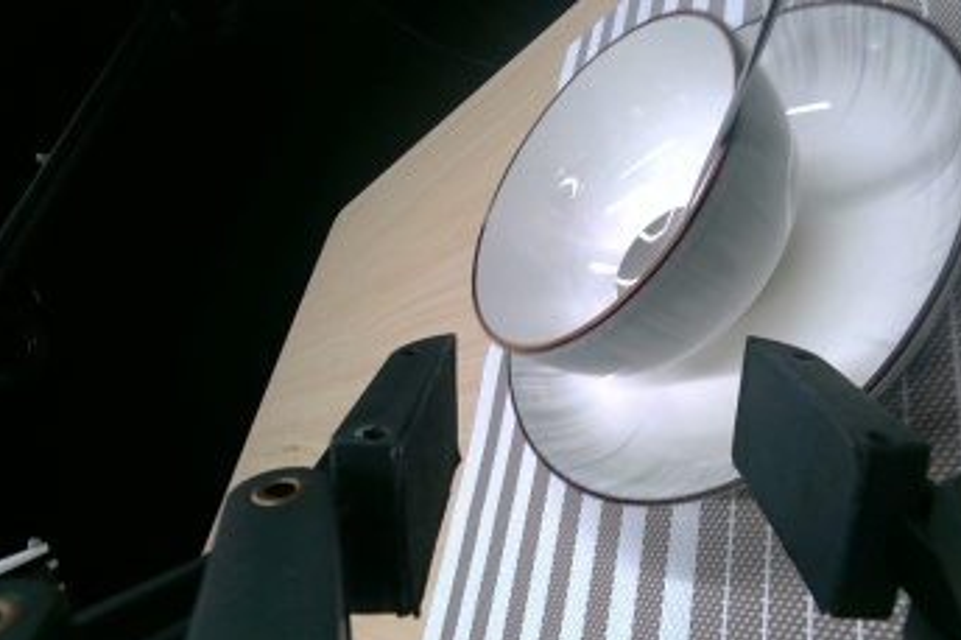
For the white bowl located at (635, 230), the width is 10.3 centimeters.
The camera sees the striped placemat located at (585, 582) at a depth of 22.2 centimeters.
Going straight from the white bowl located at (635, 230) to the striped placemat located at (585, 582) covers 13.4 centimeters.
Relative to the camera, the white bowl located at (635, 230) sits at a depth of 23.6 centimeters.
